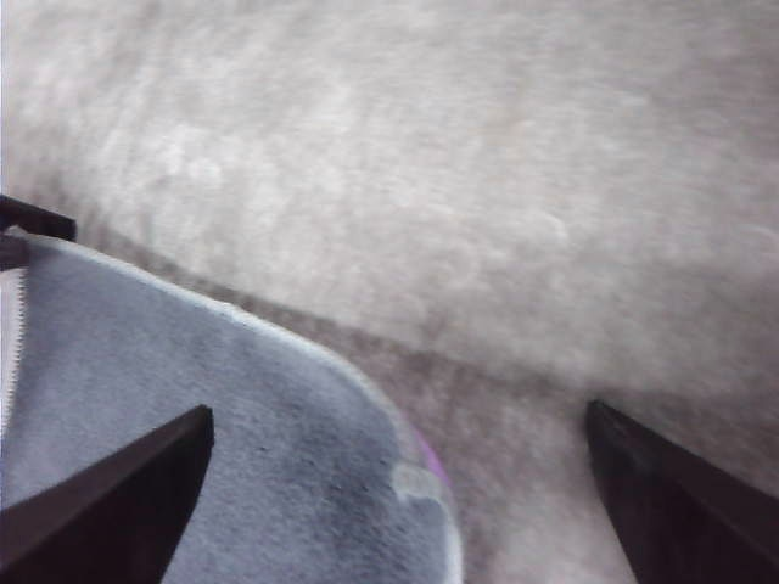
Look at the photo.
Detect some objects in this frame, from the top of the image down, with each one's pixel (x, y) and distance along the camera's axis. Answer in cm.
- black plastic part: [34, 219], 25.9 cm
- gray fabric pouch: [314, 475], 16.8 cm

